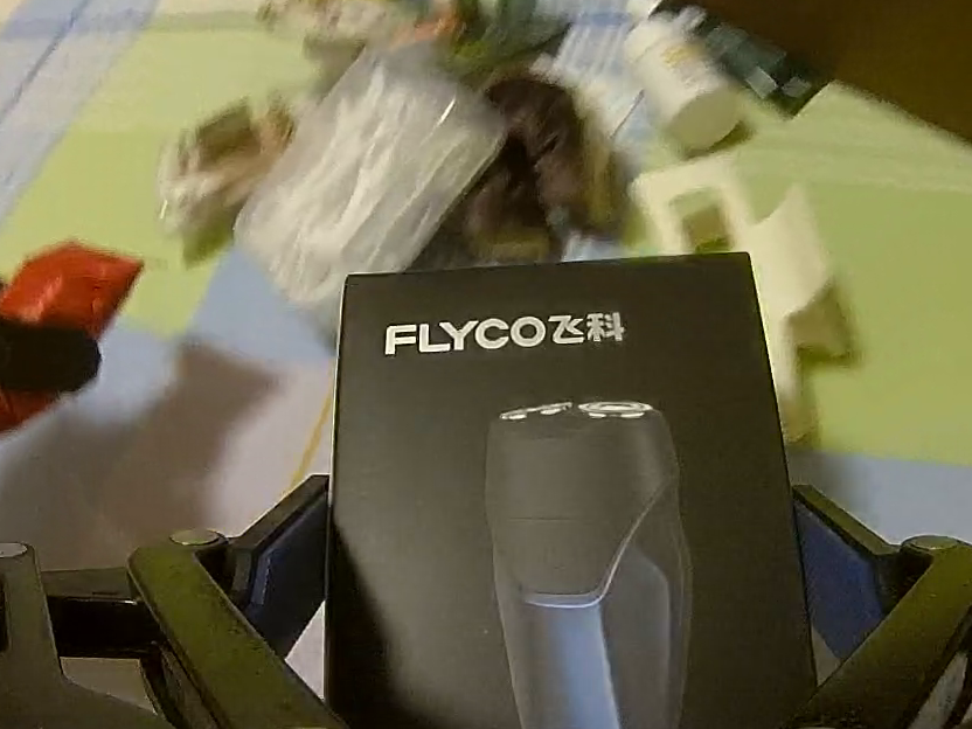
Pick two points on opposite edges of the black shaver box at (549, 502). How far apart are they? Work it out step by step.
Real size ≈ 6.7 cm
Edges: (332, 502), (791, 502)
Apparent size = 791 − 332 = 459 px
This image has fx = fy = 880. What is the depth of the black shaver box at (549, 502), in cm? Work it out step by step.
Distance = focal length × real size ÷ apparent size = 880 × 6.7 ÷ 459 = 12.8 cm
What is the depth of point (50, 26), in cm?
44.7
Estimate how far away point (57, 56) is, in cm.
42.3
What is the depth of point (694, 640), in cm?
11.0
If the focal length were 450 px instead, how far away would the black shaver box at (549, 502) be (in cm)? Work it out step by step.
Distance = focal length × real size ÷ apparent size = 450 × 6.7 ÷ 459 = 6.6 cm
